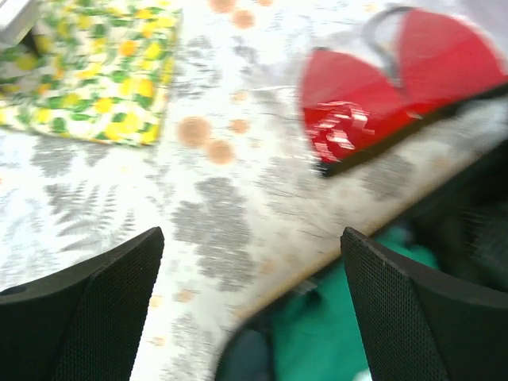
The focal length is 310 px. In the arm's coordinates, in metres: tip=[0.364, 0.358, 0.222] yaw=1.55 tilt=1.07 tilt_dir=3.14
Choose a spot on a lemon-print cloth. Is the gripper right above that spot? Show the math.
Lemon-print cloth: at (94, 87)
Spot straight below the gripper: (260, 247)
Offset right in the picture ≈ -0.196 m
Offset up in the picture ≈ 0.186 m
Picture right, in the arm's axes = (cos(yaw), sin(yaw)) = (cos(1.55), sin(1.55)) = (0.021, 1.000)
Picture up, in the arm's axes = (-sin(yaw), cos(yaw)) = (-1.000, 0.021)
Move = offset right · picture right + offset up · picture up = -0.196 · (0.021, 1.000) + 0.186 · (-1.000, 0.021) = (-0.190, -0.192) m
New position = tip + move = (0.364, 0.358) + (-0.190, -0.192) = (0.174, 0.166) m
Length of the move = √((-0.190)² + (-0.192)²) = 0.270 m
Lined up (within 0.02 m)? 0.270 ≥ 0.02, so no
